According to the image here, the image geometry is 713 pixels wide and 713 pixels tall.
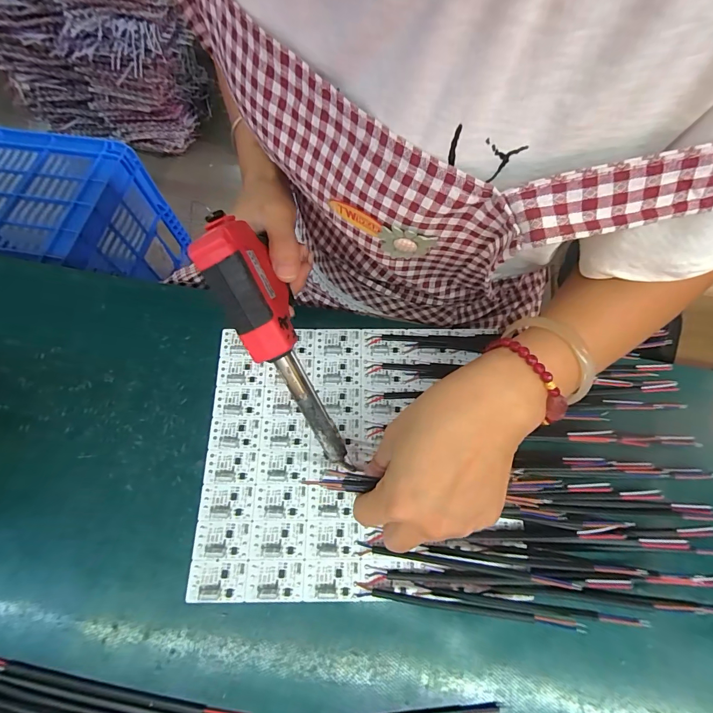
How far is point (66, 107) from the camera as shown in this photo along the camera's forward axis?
4.253 feet

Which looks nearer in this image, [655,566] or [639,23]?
[639,23]

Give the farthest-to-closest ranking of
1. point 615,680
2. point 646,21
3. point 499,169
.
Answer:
point 615,680
point 499,169
point 646,21

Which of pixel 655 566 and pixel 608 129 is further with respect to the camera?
pixel 655 566

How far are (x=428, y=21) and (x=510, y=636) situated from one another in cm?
34.8

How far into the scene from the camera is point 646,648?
24.7cm

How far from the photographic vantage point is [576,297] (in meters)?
0.244

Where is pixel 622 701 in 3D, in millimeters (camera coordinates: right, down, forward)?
(172, 222, 237)

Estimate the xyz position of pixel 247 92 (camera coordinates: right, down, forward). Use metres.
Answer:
(-0.066, -0.161, 0.228)

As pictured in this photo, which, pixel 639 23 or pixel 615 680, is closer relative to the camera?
pixel 639 23

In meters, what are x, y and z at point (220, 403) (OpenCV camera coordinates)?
(-0.111, 0.039, 0.311)

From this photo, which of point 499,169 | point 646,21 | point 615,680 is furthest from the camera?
point 615,680

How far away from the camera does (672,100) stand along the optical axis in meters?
0.149

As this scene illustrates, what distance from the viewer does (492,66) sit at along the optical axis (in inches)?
5.82

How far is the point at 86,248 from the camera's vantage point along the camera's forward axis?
2.336ft

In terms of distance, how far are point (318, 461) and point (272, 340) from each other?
0.113 metres

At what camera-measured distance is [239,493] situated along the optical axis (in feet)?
0.939

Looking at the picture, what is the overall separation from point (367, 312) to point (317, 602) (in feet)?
0.857

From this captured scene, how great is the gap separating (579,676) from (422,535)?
0.156m

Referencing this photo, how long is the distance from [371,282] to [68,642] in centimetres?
35.3

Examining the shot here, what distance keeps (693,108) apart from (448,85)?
0.333 feet

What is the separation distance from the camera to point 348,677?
24.7cm

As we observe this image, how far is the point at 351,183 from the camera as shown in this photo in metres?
0.222
